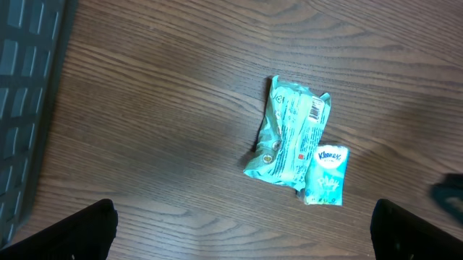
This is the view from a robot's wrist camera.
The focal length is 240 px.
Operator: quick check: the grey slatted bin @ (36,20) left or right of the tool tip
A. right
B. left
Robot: B.
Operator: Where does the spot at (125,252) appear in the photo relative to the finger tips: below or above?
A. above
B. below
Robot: B.
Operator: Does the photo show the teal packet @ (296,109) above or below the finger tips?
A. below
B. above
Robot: B.
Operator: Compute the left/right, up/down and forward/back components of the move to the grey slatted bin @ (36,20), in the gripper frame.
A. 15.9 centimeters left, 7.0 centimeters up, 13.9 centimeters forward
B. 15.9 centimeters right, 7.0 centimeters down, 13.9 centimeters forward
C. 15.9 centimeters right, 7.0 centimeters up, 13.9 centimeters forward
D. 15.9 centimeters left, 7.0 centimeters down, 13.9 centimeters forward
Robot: A.
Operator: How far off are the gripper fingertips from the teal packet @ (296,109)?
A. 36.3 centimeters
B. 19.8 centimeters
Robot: B.
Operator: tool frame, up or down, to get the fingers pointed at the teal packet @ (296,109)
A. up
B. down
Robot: B.
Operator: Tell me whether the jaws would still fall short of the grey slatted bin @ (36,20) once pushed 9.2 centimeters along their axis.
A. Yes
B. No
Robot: A.
